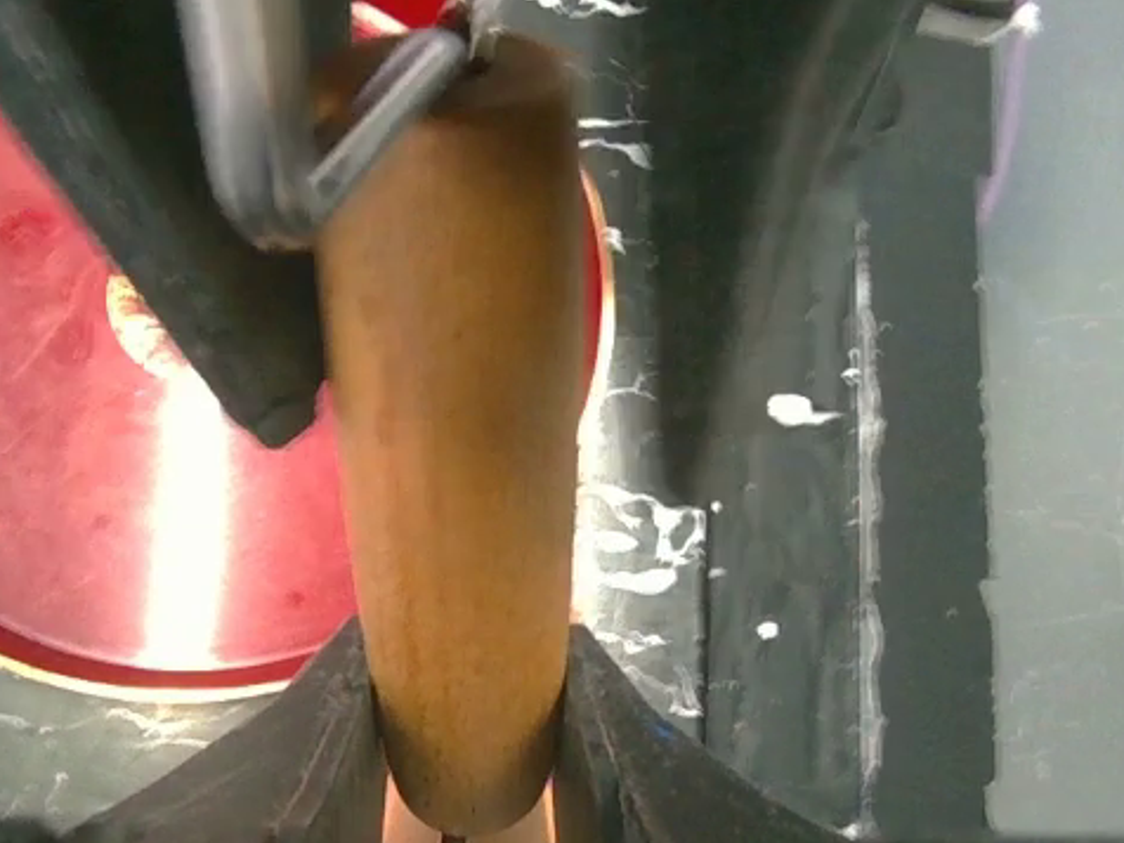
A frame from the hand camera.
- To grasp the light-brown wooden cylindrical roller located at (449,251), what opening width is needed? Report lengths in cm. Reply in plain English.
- 2.1 centimetres or so.
